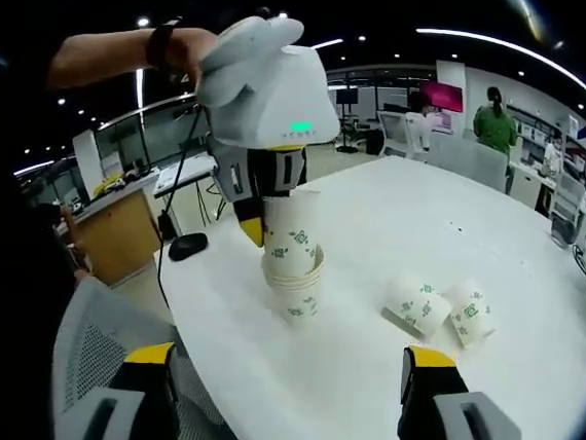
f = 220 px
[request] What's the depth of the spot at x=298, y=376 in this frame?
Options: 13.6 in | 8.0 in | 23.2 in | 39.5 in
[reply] 8.0 in
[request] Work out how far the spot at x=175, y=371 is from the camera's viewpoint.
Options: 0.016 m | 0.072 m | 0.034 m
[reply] 0.072 m
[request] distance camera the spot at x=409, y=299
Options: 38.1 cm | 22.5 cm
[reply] 22.5 cm
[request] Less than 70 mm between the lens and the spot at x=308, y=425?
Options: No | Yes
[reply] No
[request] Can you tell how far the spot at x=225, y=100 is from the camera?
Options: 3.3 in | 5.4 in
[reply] 3.3 in
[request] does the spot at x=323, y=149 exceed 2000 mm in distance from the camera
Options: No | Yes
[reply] Yes
